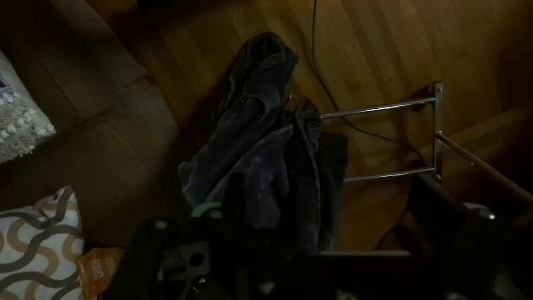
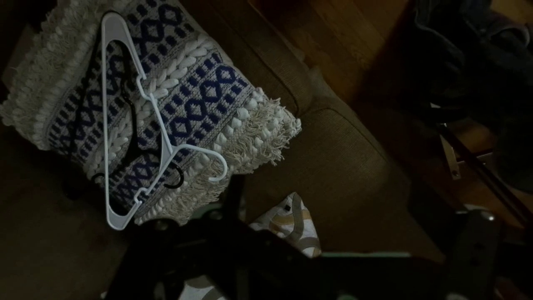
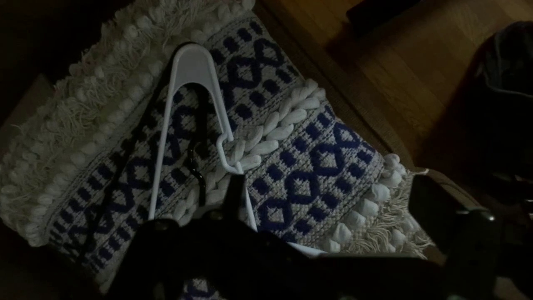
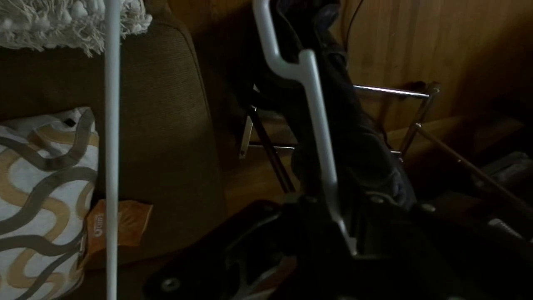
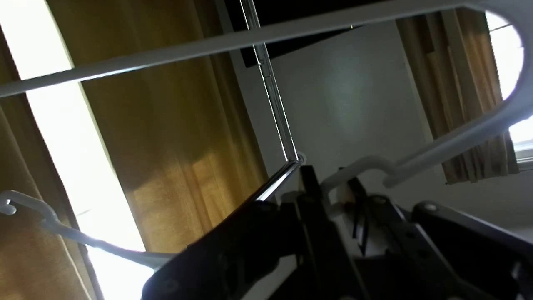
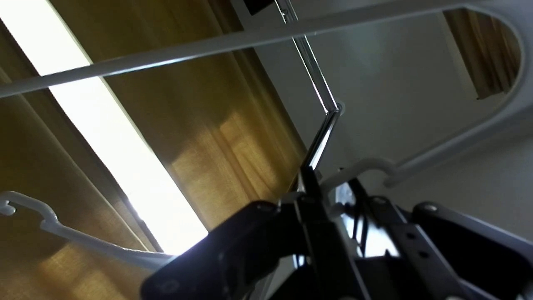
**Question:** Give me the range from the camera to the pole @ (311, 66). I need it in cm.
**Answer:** 61.3

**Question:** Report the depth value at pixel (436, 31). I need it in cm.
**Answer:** 198.8

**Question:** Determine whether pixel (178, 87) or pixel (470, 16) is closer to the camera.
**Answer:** pixel (178, 87)

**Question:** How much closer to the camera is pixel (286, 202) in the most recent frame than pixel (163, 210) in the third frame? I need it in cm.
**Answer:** 22.7

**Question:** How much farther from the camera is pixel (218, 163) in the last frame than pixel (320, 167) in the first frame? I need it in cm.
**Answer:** 38.8

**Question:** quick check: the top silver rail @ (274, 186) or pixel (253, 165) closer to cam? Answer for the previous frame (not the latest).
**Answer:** top silver rail @ (274, 186)

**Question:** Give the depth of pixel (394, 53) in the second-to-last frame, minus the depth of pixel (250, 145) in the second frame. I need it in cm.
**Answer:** 158.4

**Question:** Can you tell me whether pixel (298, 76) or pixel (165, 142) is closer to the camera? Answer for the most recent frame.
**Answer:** pixel (165, 142)

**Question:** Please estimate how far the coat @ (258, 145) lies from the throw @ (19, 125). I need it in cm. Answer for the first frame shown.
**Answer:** 50.3

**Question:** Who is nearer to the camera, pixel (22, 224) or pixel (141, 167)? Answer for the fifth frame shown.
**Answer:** pixel (22, 224)

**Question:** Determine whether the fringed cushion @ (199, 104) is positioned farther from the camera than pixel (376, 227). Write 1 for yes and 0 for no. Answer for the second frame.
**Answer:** 0

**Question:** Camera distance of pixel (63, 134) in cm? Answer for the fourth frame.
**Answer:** 49.3

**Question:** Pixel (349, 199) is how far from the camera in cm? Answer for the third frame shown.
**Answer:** 33.2

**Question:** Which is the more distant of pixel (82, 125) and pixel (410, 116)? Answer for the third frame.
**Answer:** pixel (410, 116)

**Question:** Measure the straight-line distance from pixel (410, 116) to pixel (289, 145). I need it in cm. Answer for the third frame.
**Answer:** 67.3

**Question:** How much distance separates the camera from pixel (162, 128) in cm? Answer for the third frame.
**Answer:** 33.2

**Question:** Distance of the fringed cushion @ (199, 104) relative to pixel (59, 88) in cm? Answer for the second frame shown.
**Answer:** 26.7

